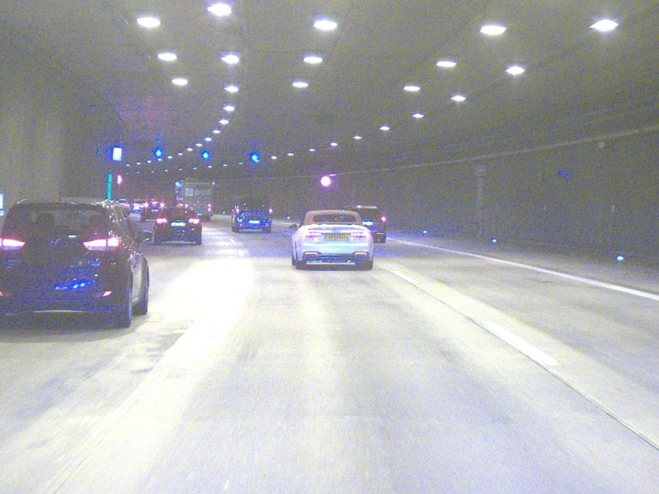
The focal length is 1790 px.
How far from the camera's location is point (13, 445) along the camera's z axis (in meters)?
11.4

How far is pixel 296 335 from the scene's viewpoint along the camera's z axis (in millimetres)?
20680

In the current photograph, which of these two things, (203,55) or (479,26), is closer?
(479,26)

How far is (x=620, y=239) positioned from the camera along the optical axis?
2111 inches

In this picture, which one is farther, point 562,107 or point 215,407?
point 562,107

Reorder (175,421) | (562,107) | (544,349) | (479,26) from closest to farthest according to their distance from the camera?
(175,421) < (544,349) < (479,26) < (562,107)

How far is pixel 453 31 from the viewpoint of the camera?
118 feet

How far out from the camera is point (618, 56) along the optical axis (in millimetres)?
39647

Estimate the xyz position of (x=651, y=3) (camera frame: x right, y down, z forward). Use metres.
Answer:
(5.33, -4.01, 29.53)

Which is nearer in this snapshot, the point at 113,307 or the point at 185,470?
the point at 185,470

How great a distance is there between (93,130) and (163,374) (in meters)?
41.2

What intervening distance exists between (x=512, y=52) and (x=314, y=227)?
6560mm

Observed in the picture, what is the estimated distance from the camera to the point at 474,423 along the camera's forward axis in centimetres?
1257

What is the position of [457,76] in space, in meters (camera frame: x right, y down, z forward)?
(3.45, -4.56, 48.12)

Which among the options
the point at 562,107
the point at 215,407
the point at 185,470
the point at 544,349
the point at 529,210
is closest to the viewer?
the point at 185,470

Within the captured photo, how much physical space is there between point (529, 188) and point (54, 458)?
198 ft

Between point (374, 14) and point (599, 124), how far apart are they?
2210 cm

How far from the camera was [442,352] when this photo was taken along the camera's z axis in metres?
18.6

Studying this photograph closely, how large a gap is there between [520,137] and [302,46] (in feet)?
100

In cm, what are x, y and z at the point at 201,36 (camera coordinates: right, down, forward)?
(-285, -466, 3983)

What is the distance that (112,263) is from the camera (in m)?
20.4

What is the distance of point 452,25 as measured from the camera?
114 feet

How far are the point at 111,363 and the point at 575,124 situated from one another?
43.1 meters
